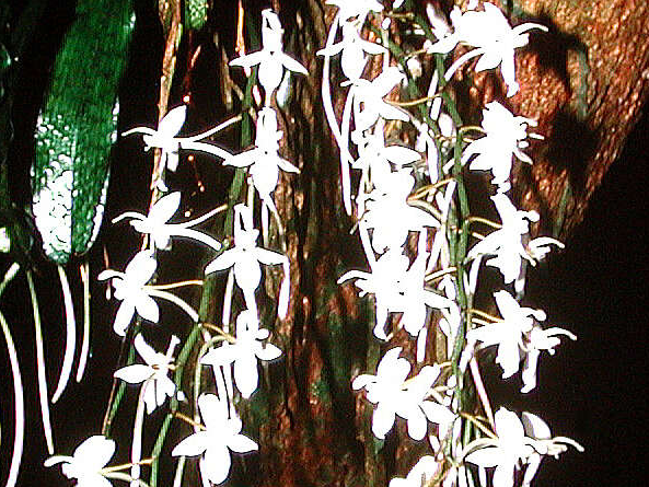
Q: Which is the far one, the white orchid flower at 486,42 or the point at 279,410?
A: the point at 279,410
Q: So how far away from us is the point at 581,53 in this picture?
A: 49.9 cm
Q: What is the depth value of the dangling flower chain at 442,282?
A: 43.6 cm
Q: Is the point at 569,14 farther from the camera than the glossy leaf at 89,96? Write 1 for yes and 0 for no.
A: 1
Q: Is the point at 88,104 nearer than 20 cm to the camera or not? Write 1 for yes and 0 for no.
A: 0
